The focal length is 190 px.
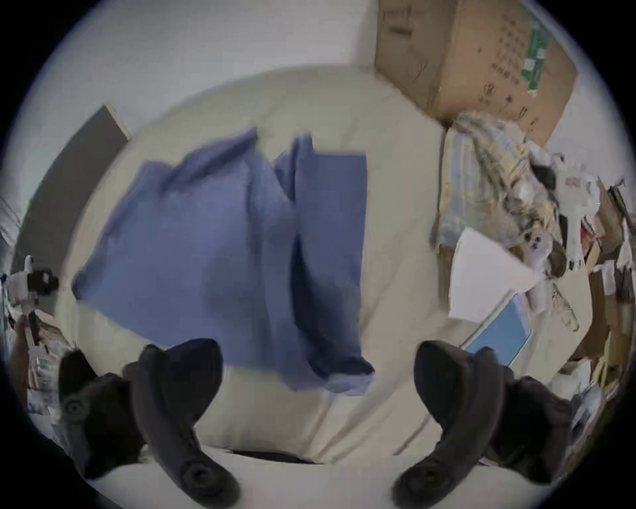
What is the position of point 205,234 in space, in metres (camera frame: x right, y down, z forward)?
(-0.144, -0.026, 0.212)

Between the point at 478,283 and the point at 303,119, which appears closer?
the point at 478,283

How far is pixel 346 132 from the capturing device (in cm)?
28.1

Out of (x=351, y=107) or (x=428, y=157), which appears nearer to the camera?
(x=428, y=157)

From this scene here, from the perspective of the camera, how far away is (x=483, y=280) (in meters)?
0.15

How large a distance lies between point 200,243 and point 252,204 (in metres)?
0.08

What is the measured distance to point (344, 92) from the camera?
36.4cm

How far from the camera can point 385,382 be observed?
142mm

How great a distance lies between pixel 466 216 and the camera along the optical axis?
0.635 feet

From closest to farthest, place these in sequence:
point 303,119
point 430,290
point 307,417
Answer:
1. point 307,417
2. point 430,290
3. point 303,119

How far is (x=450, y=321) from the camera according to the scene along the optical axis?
157 millimetres

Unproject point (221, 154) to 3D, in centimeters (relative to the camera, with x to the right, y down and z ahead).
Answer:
(-16.2, -16.7, 25.7)

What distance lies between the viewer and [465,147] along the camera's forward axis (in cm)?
23.4

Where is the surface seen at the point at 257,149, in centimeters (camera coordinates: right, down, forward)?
(-10.0, -17.5, 27.2)

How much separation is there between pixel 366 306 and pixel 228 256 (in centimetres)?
15.9

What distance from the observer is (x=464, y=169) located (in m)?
0.23

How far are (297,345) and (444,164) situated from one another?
1.083 ft

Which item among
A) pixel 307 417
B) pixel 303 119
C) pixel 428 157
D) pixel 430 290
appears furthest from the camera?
pixel 303 119

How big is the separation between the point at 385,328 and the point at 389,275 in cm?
5.4

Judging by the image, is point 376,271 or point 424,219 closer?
point 376,271

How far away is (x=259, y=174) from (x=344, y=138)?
6.07 inches

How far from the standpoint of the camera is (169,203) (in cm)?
23.7

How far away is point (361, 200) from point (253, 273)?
0.15m
